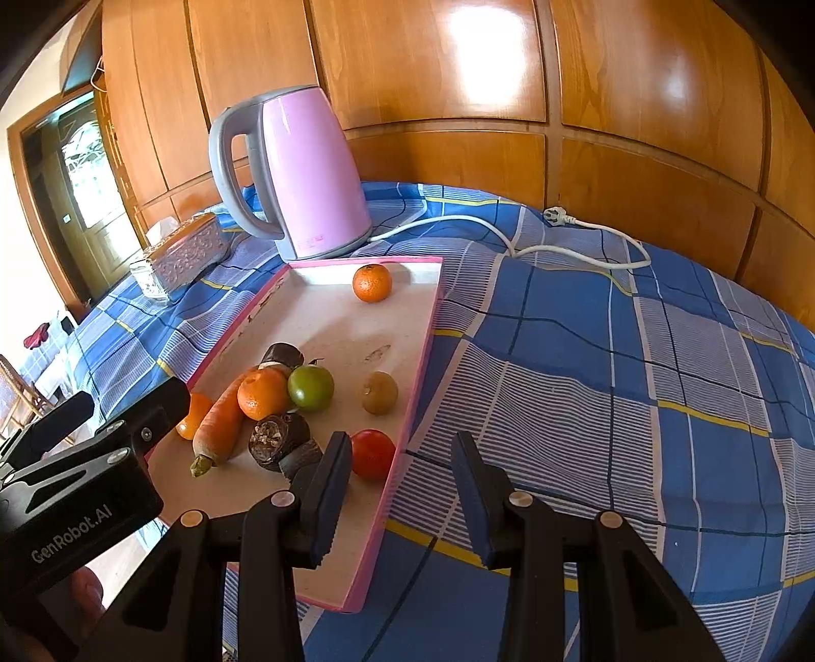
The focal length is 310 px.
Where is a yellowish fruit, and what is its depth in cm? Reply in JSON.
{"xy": [380, 392], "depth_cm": 19.9}
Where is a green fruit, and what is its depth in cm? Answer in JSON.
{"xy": [310, 388], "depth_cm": 20.3}
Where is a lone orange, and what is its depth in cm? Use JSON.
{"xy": [372, 283], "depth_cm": 28.8}
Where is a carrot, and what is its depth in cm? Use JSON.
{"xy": [219, 422], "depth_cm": 18.9}
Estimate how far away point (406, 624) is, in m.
0.11
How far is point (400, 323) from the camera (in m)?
0.27
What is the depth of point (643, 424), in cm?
17.7
